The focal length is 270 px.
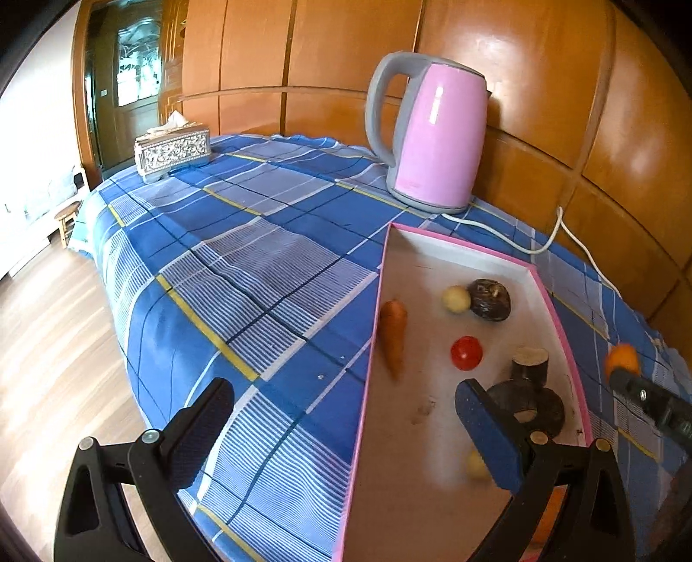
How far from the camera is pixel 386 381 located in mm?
175

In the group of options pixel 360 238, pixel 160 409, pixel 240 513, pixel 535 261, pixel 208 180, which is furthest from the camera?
pixel 208 180

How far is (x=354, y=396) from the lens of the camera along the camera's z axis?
166 mm

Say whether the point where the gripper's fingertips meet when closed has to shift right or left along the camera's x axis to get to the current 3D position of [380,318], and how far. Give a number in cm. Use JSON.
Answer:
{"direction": "right", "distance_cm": 2.8}

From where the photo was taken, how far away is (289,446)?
0.14m

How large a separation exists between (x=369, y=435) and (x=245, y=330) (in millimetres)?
118

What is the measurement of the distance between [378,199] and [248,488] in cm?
39.4

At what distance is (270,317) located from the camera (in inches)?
8.14

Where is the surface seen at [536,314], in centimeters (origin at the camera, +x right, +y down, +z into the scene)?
(21.2, 1.5, 23.6)

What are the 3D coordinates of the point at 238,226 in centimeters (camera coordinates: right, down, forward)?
(-13.0, -9.3, 30.2)

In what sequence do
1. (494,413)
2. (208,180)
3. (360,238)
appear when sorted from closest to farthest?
1. (494,413)
2. (360,238)
3. (208,180)

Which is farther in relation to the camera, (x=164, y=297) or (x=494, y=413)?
(x=164, y=297)

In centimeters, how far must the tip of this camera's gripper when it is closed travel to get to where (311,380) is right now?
4.9

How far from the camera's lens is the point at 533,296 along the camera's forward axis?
24.8cm

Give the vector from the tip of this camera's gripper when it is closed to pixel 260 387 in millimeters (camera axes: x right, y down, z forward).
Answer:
(-55, 23, 35)

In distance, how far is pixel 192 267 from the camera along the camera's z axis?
23.8cm

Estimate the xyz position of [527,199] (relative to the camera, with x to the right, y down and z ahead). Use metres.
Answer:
(0.377, -0.209, 0.418)

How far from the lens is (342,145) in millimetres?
591

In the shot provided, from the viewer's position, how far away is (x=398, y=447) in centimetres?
14.4

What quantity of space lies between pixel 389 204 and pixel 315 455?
348 mm

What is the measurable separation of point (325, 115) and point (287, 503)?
0.77 m

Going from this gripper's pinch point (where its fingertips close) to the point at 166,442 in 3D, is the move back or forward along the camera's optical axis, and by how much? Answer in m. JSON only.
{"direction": "back", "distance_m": 0.072}

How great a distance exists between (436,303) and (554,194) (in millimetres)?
423

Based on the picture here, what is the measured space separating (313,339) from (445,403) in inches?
4.22

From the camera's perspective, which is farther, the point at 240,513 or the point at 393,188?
the point at 393,188

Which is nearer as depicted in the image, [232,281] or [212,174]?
[232,281]

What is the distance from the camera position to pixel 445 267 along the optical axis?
276mm
